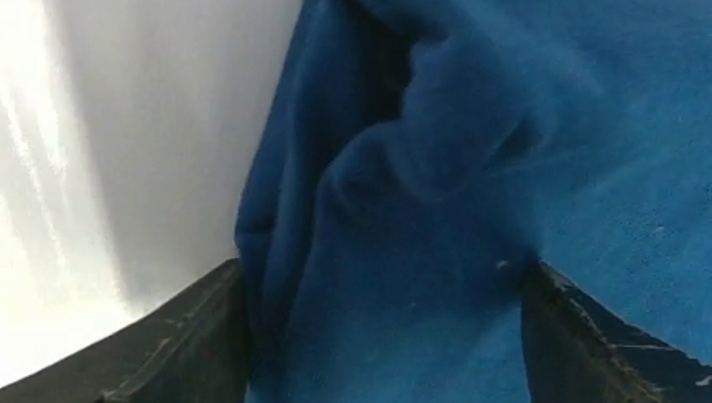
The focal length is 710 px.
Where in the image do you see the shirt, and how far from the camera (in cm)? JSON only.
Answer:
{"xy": [693, 124], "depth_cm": 13.2}

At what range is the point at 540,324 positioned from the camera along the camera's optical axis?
12.4 cm

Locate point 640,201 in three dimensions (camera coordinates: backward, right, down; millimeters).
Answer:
(-143, 58, 0)

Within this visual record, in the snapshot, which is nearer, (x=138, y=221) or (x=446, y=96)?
(x=446, y=96)

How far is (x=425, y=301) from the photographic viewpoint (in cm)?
13.6

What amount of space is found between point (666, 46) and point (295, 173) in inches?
2.75

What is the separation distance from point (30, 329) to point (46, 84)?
51mm

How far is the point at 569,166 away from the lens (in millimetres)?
129

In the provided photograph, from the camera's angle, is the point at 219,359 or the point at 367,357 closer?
the point at 219,359

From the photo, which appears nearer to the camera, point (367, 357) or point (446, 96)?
point (446, 96)

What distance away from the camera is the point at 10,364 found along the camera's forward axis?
14.4 cm

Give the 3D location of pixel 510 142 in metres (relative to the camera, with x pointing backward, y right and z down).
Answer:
(-0.118, 0.026, -0.010)

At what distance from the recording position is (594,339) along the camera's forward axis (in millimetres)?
98

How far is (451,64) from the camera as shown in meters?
0.112

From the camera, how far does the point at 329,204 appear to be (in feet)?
0.401

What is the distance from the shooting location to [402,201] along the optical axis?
0.124m

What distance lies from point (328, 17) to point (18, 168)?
60mm
